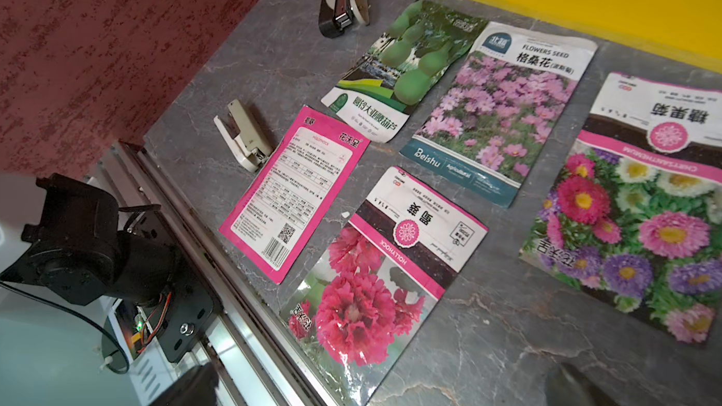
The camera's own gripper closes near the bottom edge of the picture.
how far ahead of the gripper tips is the hollyhock bag at (x=372, y=288) along its axis
I need it in inches. Tell me briefly.
Answer:
I'd say 7 inches.
